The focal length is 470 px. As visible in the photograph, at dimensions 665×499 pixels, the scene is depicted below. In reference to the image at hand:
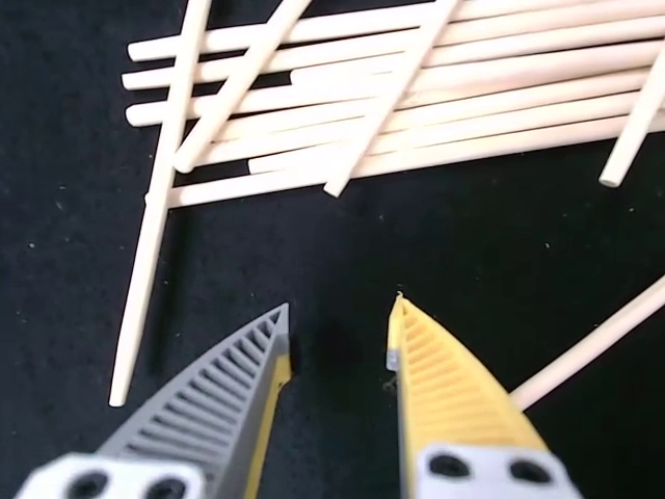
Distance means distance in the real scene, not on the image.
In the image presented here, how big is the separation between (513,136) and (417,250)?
40 millimetres

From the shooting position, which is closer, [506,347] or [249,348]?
[249,348]

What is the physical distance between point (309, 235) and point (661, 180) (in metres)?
0.101

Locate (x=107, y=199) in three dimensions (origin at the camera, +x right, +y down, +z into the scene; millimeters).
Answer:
(-63, -13, 139)

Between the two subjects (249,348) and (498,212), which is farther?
(498,212)

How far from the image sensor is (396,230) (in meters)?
0.136

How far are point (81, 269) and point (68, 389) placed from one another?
0.036m

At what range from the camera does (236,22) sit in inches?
5.34

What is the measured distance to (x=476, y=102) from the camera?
12.8 cm

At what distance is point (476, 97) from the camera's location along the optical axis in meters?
0.129

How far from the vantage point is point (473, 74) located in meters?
0.126

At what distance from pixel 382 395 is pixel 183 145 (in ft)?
0.298

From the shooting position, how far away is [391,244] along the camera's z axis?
5.38 inches

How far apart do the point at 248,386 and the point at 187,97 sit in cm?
7.9

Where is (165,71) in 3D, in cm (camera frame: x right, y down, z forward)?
(-4.3, -4.8, 13.2)

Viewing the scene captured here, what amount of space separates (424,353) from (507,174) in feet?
0.198

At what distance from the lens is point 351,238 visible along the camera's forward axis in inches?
5.39

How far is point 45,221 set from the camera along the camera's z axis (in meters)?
0.140

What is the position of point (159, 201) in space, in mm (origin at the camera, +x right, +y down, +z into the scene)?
(-45, -12, 132)

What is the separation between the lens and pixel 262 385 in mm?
100
